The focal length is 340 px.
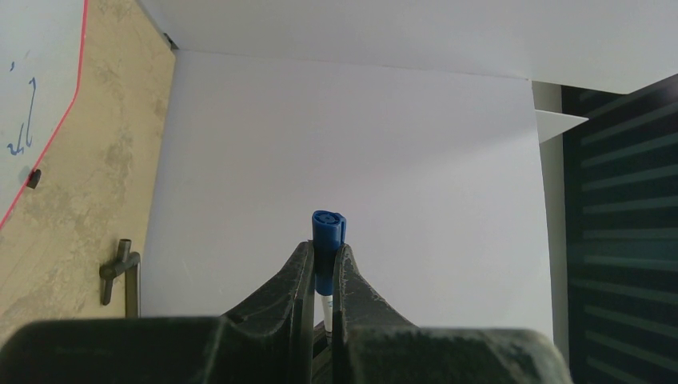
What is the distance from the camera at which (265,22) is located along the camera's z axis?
28.90 inches

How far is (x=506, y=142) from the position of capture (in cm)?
85.5

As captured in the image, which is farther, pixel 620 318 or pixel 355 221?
pixel 620 318

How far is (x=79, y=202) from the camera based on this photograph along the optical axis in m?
0.53

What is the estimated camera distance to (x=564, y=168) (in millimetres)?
2316

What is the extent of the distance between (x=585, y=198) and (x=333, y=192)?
79.83 inches

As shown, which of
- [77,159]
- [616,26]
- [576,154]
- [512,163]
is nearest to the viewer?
[77,159]

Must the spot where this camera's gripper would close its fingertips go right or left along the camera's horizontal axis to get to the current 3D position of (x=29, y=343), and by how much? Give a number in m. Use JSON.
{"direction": "left", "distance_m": 0.021}

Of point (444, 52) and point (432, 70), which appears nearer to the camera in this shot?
point (444, 52)

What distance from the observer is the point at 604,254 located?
1.99 meters

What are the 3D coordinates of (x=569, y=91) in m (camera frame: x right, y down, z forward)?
(1.528, -0.701, 2.306)

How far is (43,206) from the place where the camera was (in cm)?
46.4

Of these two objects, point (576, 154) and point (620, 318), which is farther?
point (576, 154)

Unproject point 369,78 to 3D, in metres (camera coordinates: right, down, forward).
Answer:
(0.064, -0.295, 0.871)

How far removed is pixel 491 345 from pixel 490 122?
0.93m

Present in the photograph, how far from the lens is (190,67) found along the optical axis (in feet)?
2.80

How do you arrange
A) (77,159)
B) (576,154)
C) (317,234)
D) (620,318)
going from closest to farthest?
(317,234) < (77,159) < (620,318) < (576,154)

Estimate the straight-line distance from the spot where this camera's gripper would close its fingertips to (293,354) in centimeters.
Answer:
8.5

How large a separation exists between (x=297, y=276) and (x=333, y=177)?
716mm

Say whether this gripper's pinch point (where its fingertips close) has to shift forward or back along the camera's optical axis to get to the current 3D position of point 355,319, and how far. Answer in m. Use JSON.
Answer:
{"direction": "back", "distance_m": 0.075}

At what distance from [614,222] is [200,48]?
223.8 cm

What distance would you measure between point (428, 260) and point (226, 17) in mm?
691

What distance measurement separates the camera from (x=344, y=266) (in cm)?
11.3

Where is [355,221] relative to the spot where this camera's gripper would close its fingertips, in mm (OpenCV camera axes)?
(33, 36, 650)

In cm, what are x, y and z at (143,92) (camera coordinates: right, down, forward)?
(-40.9, -20.8, 69.2)

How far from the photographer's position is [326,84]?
2.831ft

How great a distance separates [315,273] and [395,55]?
79.6cm
